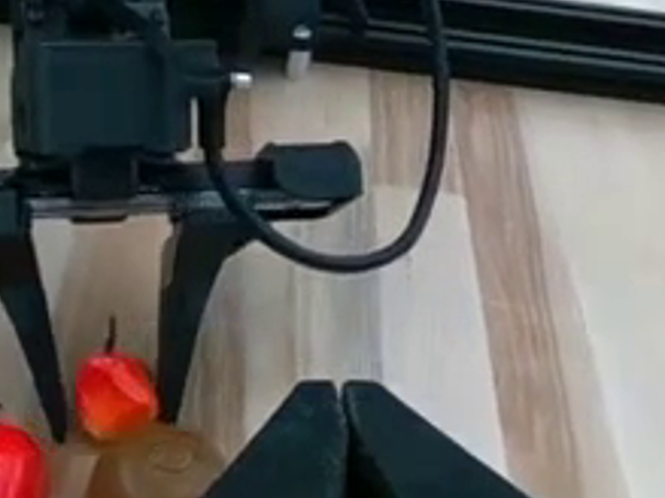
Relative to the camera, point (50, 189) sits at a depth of 33 cm.
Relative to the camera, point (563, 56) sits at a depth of 57 cm.
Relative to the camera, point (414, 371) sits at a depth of 39 cm.
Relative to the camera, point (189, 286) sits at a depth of 34 cm.
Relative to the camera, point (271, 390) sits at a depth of 37 cm.
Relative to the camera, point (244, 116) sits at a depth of 51 cm.
